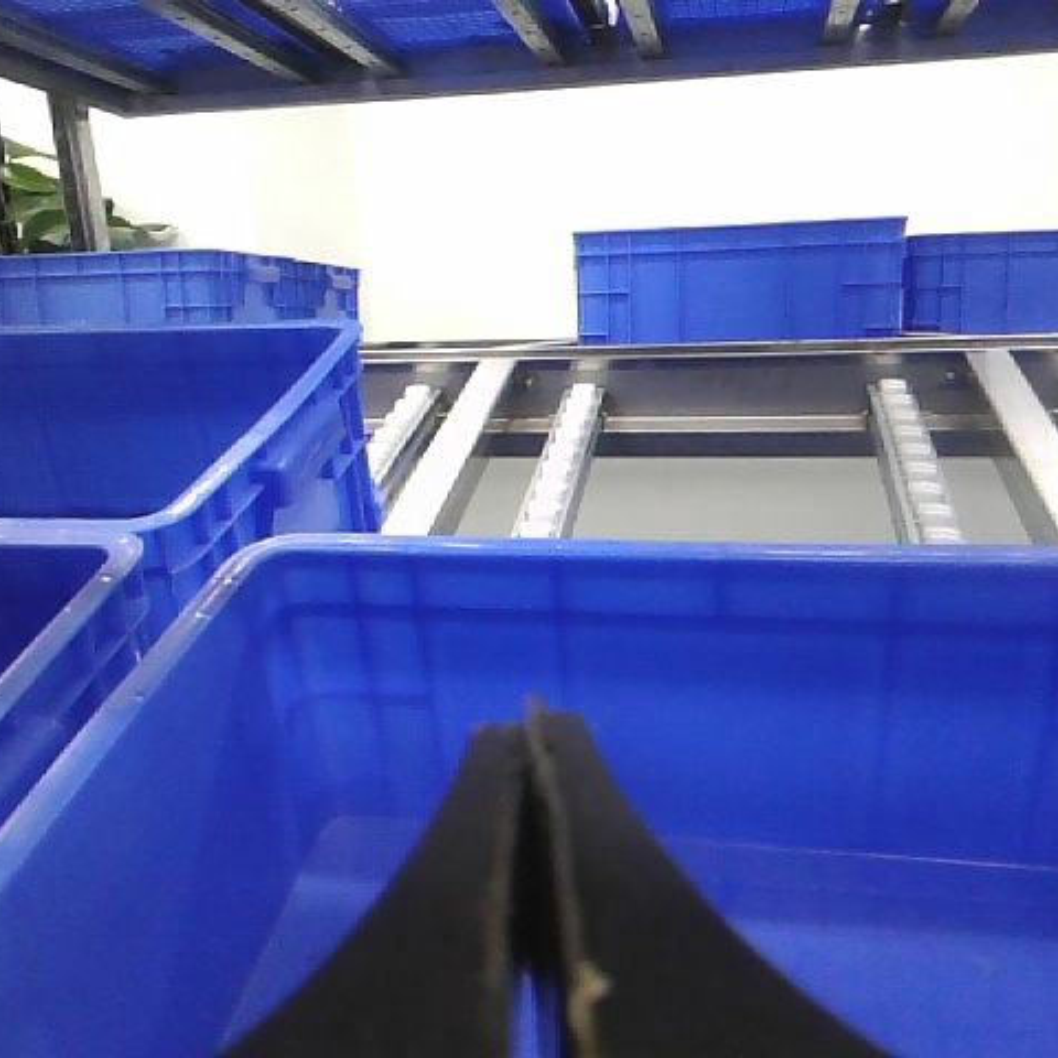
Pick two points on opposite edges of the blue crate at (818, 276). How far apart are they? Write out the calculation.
True span ≈ 42.0 cm
Edges: (578, 289), (899, 276)
Apparent span = √((899 − 578)² + (289 − 276)²) = 321 px
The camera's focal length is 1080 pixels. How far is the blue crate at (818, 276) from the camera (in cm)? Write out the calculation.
Distance = focal length × true span / apparent span = 1080 × 42.0 / 321 = 141.3 cm
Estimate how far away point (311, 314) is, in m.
1.849
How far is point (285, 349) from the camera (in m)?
0.803
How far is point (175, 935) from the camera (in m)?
0.412
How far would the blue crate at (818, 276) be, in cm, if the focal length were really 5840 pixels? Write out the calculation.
Distance = focal length × true span / apparent span = 5840 × 42.0 / 321 = 764.1 cm
